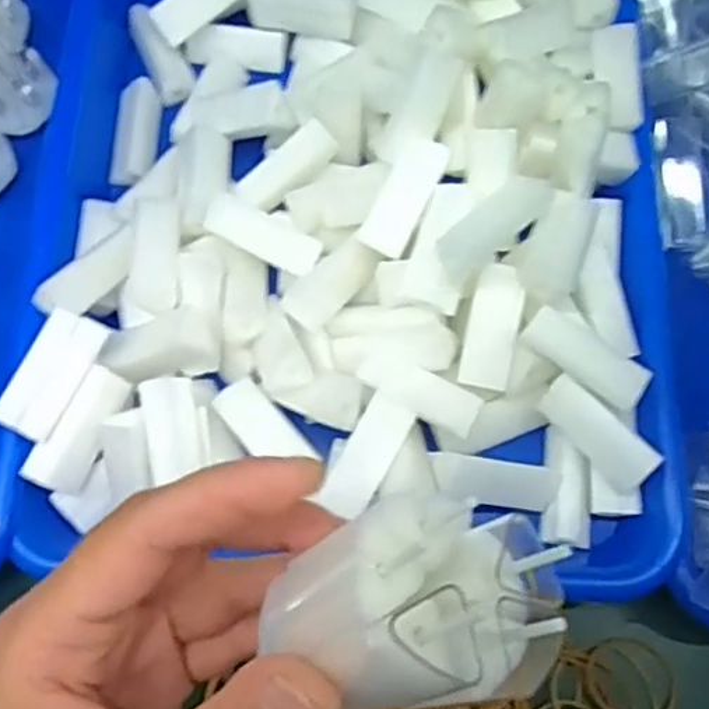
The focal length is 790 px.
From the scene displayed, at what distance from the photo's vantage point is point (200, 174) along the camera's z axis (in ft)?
1.06

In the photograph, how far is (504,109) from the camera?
11.65 inches

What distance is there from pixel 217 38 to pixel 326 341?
0.16 meters

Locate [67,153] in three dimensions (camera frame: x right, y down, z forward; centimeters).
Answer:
(-11.7, -8.2, 32.5)

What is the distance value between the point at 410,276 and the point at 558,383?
0.07m

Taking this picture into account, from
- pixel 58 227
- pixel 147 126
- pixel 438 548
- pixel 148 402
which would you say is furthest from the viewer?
pixel 147 126

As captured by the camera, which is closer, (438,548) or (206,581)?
(438,548)

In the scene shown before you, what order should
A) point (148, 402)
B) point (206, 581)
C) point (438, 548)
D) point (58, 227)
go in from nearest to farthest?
point (438, 548) → point (206, 581) → point (148, 402) → point (58, 227)

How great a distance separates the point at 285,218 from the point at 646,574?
19.1 centimetres

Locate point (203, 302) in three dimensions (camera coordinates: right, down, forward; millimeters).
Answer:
(-57, -19, 299)

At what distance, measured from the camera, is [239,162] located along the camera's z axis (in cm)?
33.5

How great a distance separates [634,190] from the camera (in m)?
0.32

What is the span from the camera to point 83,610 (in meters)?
0.18

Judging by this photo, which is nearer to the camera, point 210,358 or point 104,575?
point 104,575

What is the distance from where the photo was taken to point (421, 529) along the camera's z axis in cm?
16.7

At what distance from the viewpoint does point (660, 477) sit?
0.946 feet

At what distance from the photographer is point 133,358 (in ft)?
0.96

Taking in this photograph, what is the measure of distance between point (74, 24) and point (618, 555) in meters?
0.31

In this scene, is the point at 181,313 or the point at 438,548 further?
the point at 181,313

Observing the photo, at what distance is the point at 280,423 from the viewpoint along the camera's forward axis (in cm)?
29.6

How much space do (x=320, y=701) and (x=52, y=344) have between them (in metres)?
0.17

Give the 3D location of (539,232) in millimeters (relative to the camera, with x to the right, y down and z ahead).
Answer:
(68, -45, 293)

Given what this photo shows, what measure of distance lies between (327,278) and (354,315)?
0.02 m
